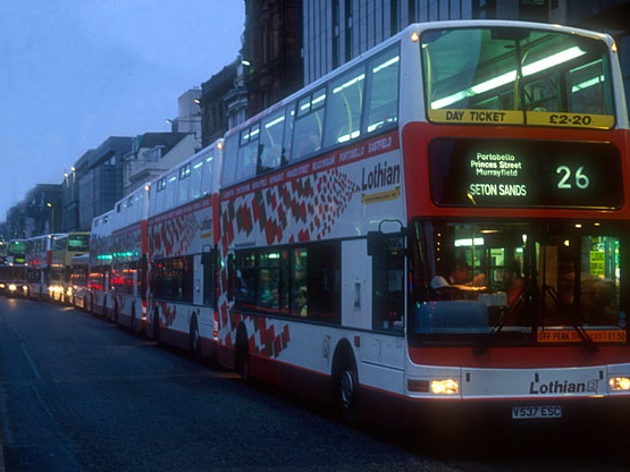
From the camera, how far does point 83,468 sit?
32.7 feet

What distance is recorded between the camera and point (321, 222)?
44.9ft

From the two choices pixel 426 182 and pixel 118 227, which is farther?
pixel 118 227

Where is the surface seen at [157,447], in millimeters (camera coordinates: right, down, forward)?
(-1646, 2209, 11119)

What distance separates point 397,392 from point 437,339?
2.44 feet

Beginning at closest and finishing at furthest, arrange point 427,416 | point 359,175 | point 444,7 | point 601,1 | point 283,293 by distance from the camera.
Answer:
point 427,416 → point 359,175 → point 283,293 → point 601,1 → point 444,7

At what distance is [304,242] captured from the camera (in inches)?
568

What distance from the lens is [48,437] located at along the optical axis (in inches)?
472

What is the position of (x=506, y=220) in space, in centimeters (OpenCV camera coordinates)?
(186, -15, 1034)

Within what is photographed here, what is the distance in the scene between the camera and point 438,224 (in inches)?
405

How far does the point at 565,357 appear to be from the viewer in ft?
33.5

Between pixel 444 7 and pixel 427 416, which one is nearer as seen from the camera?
pixel 427 416

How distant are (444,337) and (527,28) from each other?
332 cm

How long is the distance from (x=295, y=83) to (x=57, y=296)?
84.8ft

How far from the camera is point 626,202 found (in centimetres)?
1062

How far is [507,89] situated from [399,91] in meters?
1.10

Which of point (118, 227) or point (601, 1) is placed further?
point (118, 227)

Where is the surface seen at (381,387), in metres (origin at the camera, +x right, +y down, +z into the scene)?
(0.70, 1.58, 11.07)

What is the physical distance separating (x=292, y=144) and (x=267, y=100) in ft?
144

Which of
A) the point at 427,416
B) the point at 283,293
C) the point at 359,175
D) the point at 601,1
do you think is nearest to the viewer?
the point at 427,416

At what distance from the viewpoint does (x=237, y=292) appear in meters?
18.4

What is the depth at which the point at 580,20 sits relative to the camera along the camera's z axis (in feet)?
73.1

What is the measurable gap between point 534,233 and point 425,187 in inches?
45.6
